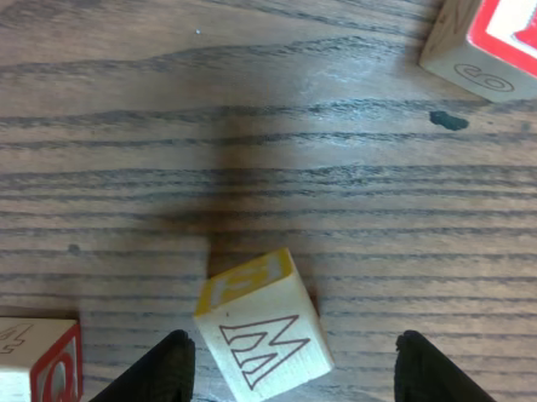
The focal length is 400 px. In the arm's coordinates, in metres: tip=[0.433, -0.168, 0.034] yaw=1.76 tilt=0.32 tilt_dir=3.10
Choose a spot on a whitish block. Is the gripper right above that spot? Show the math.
Whitish block: at (255, 316)
Spot straight below the gripper: (283, 335)
Error right in the picture ≈ -0.007 m
Error up in the picture ≈ 0.005 m
Picture right, in the arm's axes = (cos(yaw), sin(yaw)) = (cos(1.76), sin(1.76)) = (-0.188, 0.982)
Picture up, in the arm's axes = (-sin(yaw), cos(yaw)) = (-0.982, -0.188)
Move = error right × picture right + error up × picture up = -0.007 × (-0.188, 0.982) + 0.005 × (-0.982, -0.188) = (-0.004, -0.008) m
Goal = tip + move = (0.433, -0.168) + (-0.004, -0.008) = (0.429, -0.176) m
Length of the move = √((-0.004)² + (-0.008)²) = 0.009 m
Lined up (within 0.02 m)? 0.009 < 0.02, so yes
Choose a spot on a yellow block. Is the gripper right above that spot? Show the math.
Yellow block: at (270, 268)
Spot straight below the gripper: (283, 335)
Error right in the picture ≈ -0.003 m
Error up in the picture ≈ 0.015 m
Picture right, in the arm's axes = (cos(yaw), sin(yaw)) = (cos(1.76), sin(1.76)) = (-0.188, 0.982)
Picture up, in the arm's axes = (-sin(yaw), cos(yaw)) = (-0.982, -0.188)
Move = error right × picture right + error up × picture up = -0.003 × (-0.188, 0.982) + 0.015 × (-0.982, -0.188) = (-0.014, -0.006) m
Goal = tip + move = (0.433, -0.168) + (-0.014, -0.006) = (0.419, -0.174) m
Length of the move = √((-0.014)² + (-0.006)²) = 0.015 m
Lined up (within 0.02 m)? 0.015 < 0.02, so yes
